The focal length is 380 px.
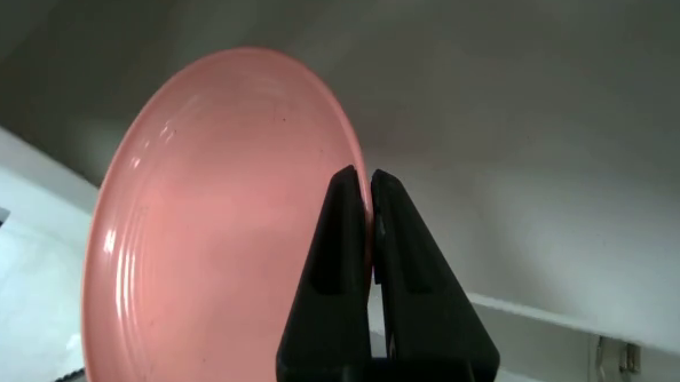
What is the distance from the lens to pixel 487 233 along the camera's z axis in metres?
0.19

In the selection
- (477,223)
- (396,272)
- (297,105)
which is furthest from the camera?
(477,223)

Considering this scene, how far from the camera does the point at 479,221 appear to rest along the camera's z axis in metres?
0.20

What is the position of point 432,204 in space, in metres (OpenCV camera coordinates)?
(0.052, 0.008, 0.208)

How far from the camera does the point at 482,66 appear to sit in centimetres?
23.5

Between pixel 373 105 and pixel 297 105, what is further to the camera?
pixel 373 105

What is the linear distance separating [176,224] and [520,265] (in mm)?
166

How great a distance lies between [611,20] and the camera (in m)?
0.22

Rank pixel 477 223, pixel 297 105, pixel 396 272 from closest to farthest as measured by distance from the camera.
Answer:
1. pixel 396 272
2. pixel 297 105
3. pixel 477 223

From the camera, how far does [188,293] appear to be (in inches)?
6.54

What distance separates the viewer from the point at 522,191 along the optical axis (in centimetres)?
19.6

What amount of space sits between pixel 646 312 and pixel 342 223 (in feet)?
0.51

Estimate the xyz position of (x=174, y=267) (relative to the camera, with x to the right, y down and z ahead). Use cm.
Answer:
(-7.6, 3.5, 17.2)

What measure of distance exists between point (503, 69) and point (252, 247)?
0.18 metres

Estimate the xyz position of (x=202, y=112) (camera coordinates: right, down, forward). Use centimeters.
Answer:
(-6.1, -3.5, 16.6)

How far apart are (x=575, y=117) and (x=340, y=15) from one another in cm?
18.9

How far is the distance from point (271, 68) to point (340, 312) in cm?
10.1

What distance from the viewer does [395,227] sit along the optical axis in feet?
0.30

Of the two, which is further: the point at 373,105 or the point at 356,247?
the point at 373,105

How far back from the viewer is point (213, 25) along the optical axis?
13.63 inches

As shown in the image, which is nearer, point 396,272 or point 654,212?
point 396,272

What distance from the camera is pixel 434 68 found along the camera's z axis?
0.810 ft

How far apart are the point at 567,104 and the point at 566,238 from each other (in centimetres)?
7.9
